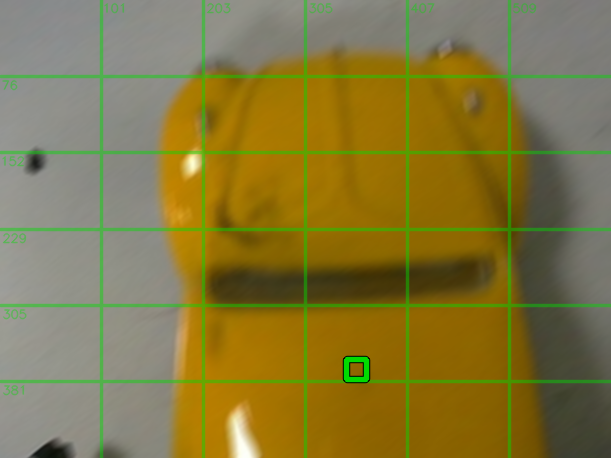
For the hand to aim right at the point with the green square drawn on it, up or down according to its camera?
Up.
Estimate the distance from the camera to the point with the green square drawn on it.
3.2 inches.
